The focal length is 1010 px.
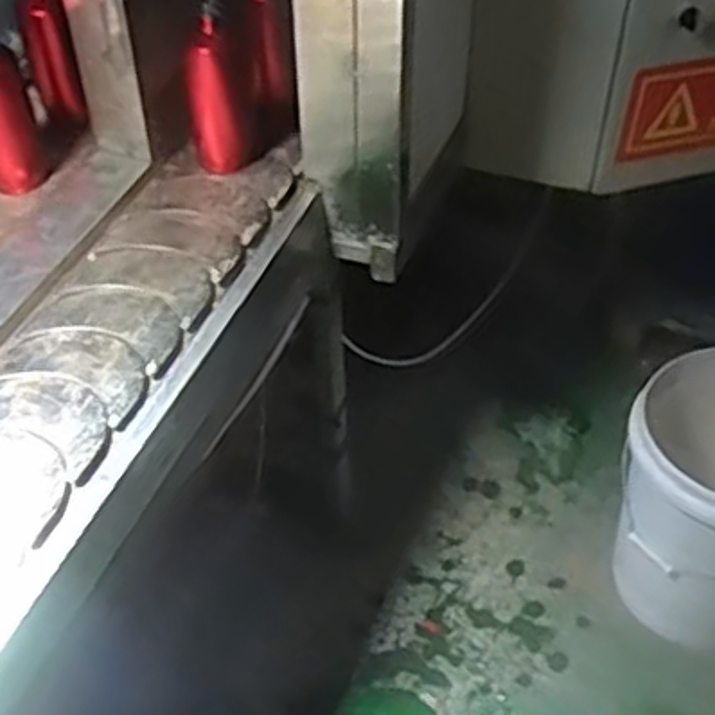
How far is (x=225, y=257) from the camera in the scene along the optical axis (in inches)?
45.39

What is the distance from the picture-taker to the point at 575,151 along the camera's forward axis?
54.13 inches

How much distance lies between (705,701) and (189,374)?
3.003 feet

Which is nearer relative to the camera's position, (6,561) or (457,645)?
(6,561)

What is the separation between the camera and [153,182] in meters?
1.250

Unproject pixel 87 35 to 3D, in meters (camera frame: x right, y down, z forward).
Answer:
(-0.314, -0.371, 1.176)

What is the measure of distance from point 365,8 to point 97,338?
442mm

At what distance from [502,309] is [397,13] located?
0.953 metres

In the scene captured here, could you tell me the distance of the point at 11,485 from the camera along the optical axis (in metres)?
0.919

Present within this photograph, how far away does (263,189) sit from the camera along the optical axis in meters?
1.243

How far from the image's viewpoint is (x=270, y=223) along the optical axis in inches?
46.53

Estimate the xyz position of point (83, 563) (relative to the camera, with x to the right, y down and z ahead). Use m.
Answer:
(-0.243, 0.183, 0.875)

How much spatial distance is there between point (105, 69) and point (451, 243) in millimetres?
691

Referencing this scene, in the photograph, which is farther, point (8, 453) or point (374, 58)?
point (374, 58)

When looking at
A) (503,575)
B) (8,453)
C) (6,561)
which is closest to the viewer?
(6,561)

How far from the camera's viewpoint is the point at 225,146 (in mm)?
1263

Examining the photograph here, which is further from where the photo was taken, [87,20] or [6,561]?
[87,20]

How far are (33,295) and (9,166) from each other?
0.731 ft

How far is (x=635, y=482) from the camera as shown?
1.457m

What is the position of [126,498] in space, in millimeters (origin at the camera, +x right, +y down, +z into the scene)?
(-215, 132, 924)

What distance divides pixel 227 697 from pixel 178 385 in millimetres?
687

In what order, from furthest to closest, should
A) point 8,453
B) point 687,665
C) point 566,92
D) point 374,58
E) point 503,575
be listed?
point 503,575 > point 687,665 > point 566,92 > point 374,58 > point 8,453

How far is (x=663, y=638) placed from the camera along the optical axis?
1.504 metres
